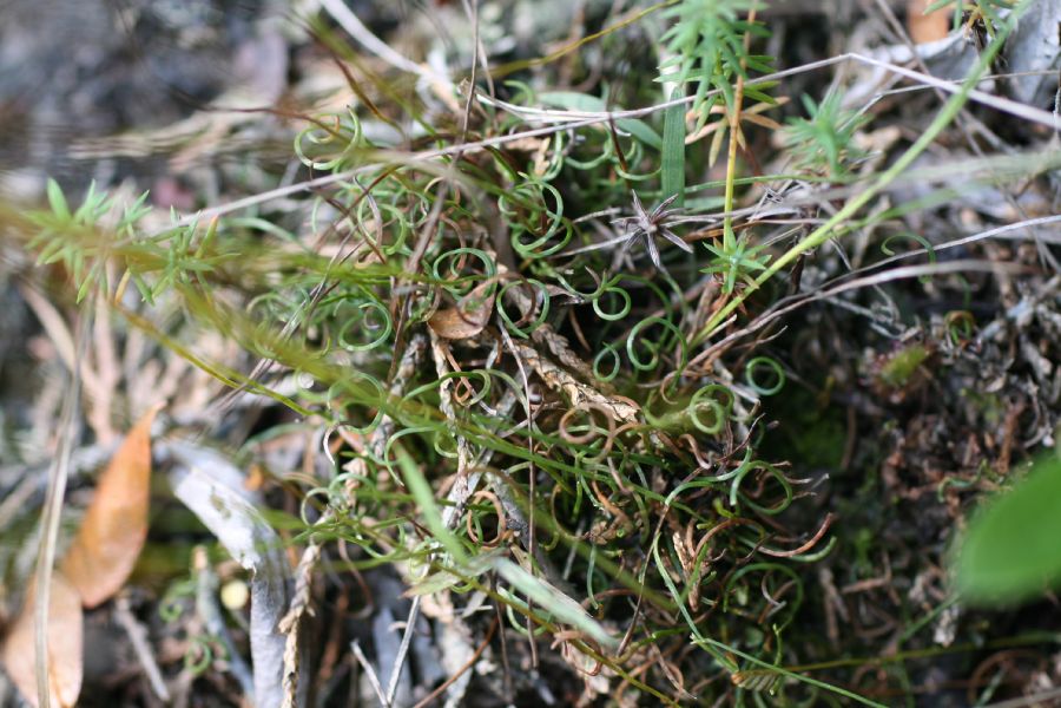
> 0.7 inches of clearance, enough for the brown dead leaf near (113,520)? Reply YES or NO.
YES
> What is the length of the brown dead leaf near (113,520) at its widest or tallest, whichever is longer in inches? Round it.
1 inch
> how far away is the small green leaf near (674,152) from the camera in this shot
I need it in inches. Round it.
5 inches
